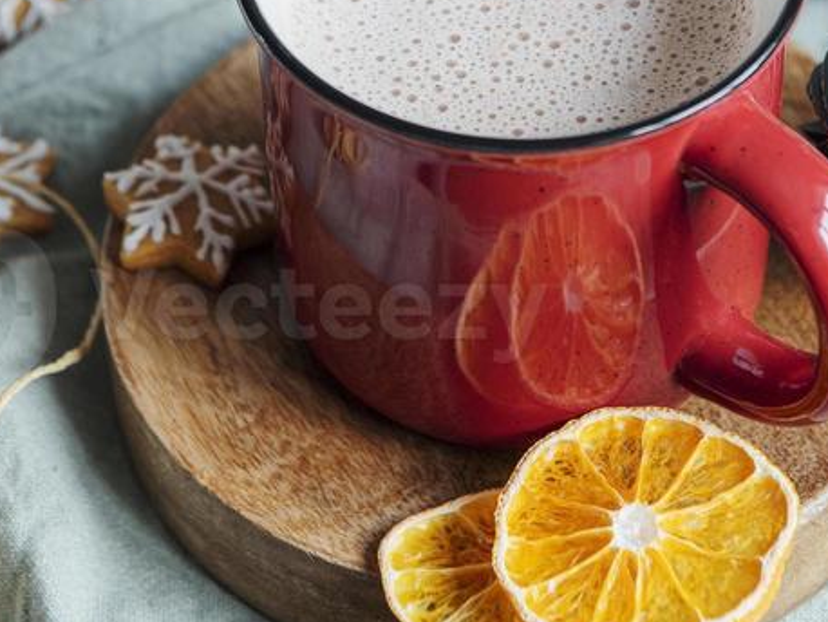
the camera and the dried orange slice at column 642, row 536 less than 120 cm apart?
yes
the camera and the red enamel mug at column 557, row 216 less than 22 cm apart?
no
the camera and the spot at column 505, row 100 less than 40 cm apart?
no
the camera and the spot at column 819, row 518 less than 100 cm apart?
yes
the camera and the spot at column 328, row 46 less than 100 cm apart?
yes
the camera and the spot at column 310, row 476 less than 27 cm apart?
no
